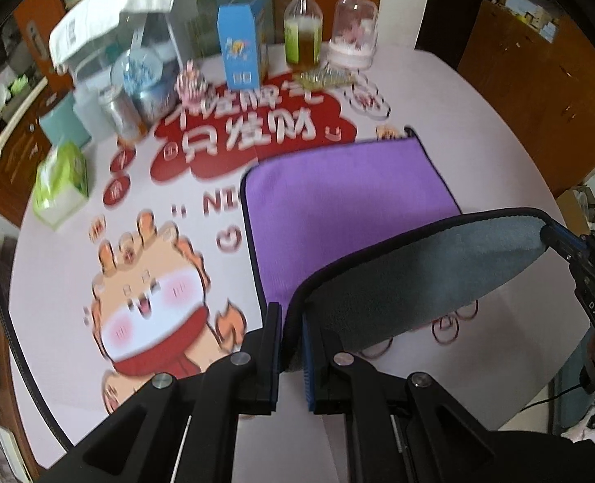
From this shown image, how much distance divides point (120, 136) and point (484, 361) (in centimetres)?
64.2

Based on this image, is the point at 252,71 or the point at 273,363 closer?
the point at 273,363

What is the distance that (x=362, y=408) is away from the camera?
5.4cm

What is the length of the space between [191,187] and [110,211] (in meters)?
0.140

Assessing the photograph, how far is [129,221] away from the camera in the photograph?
0.971ft

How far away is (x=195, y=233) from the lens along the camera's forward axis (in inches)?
11.42

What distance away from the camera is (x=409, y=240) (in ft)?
0.453

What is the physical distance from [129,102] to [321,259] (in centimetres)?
38.8

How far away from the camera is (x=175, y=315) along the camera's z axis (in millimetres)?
249

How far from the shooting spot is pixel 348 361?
0.247ft

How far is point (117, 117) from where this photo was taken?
0.293 meters

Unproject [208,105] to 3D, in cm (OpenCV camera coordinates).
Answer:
(-15.6, -24.5, 38.6)

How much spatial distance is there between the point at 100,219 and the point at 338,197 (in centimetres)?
35.0

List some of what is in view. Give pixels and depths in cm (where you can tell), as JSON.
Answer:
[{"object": "blue carton", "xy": [243, 47], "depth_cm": 32.5}, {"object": "tissue pack", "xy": [62, 182]}, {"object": "glass dome", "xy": [353, 30]}]

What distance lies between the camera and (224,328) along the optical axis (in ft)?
0.808

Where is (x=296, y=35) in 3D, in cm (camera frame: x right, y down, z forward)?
(0.4, -39.0, 36.1)

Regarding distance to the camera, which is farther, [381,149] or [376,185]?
[381,149]

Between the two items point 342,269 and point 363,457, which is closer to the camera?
point 363,457
